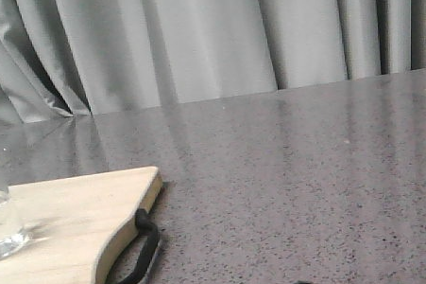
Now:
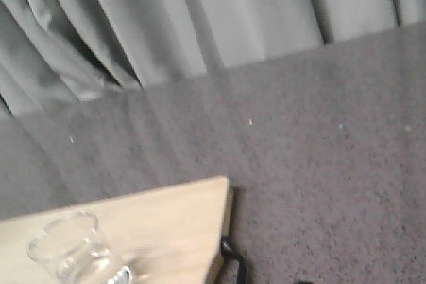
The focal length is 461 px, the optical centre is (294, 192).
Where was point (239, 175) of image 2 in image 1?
[172, 174]
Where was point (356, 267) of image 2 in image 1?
[279, 238]
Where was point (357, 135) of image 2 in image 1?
[297, 146]
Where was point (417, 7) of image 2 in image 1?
[366, 66]
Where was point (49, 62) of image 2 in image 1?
[0, 79]
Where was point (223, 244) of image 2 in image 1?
[139, 216]
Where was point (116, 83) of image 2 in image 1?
[66, 108]
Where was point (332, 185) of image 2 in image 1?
[266, 179]
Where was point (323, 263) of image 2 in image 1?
[244, 236]
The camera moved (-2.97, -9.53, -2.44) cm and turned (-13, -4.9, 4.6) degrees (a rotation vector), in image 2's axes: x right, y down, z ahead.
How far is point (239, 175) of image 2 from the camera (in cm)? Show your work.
Same point in image 1: (172, 174)
Lens distortion: small
With the camera's turn undone = (172, 174) rotated by (13, 4.9, -4.6) degrees = (205, 76)
Disparity in y = 76 - 175 = -99 px
Pixels from centre = 76 - 192 = -116 px
Depth = (focal length * move down - pixels from centre * move ahead) / disparity = (461 * (-9.53) - (-116) * (-2.44)) / (-99) = (-4393.33 - 283.04) / (-99) = -4676.37 / (-99) = 47.2 cm
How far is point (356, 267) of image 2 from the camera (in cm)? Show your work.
Same point in image 1: (279, 238)
Lens distortion: small
With the camera's turn undone = (279, 238) rotated by (13, 4.9, -4.6) degrees = (318, 132)
Disparity in y = 132 - 267 = -135 px
Pixels from centre = 132 - 192 = -60 px
Depth = (focal length * move down - pixels from centre * move ahead) / disparity = (461 * (-9.53) - (-60) * (-2.44)) / (-135) = (-4393.33 - 146.4) / (-135) = -4539.73 / (-135) = 33.6 cm
